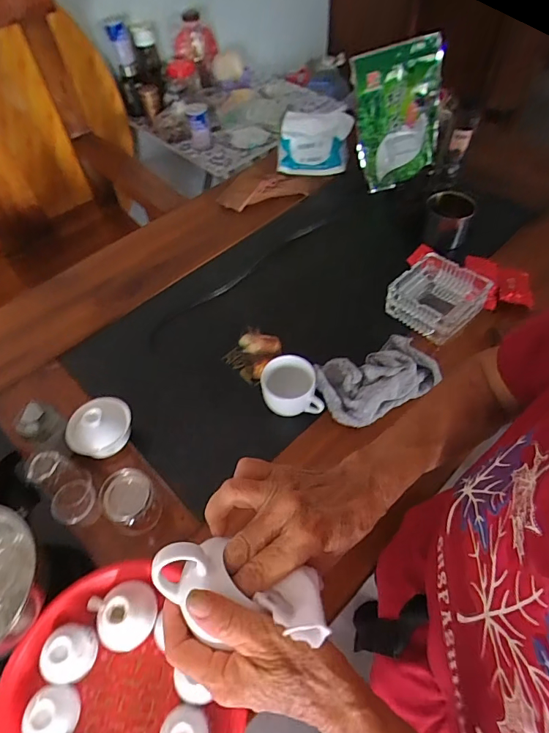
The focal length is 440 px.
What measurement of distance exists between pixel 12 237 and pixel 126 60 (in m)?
0.691

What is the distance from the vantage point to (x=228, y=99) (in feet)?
4.746

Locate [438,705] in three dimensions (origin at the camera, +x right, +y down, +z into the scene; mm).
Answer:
(139, 286, 368)

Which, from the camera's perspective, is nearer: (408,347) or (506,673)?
(506,673)

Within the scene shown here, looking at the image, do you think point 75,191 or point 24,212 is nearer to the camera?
point 24,212

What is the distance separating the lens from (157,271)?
0.859 metres

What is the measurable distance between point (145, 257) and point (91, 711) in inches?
28.15

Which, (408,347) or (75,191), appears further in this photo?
(75,191)

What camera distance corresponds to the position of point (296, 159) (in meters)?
1.012

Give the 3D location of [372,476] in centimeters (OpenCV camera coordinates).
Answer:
(7.6, 8.5, 33.7)

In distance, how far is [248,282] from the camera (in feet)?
2.751

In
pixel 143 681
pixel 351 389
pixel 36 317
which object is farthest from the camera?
pixel 36 317

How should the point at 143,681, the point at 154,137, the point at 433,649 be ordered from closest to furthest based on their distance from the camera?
the point at 433,649, the point at 143,681, the point at 154,137

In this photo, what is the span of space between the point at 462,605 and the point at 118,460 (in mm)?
495

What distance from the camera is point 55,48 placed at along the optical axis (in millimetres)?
1141

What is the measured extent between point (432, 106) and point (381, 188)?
0.624 feet

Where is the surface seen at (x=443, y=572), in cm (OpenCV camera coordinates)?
(13.3, 16.1, 34.1)

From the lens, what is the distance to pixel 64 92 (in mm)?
1174

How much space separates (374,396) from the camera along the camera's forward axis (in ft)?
2.014

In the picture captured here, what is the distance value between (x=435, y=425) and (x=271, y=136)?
1.296m

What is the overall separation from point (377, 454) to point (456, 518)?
7.3 cm

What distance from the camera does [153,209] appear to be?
3.670 feet

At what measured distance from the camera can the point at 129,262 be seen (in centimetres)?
86.5
